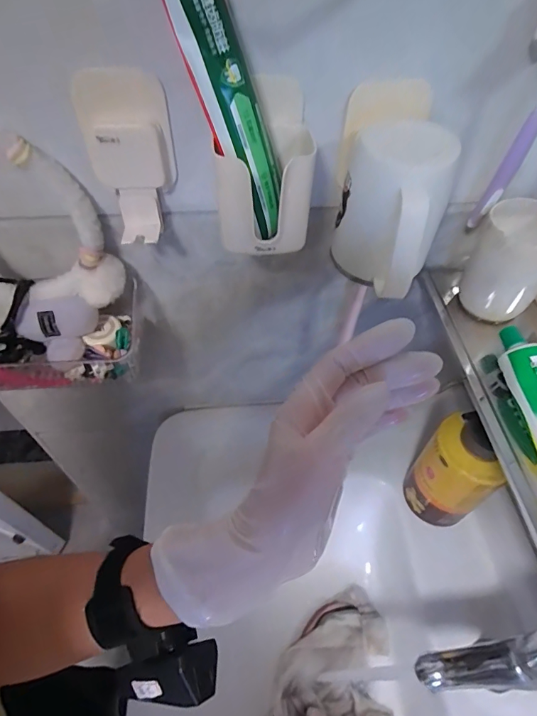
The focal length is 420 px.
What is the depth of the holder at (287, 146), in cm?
34.0
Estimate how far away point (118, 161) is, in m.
0.316
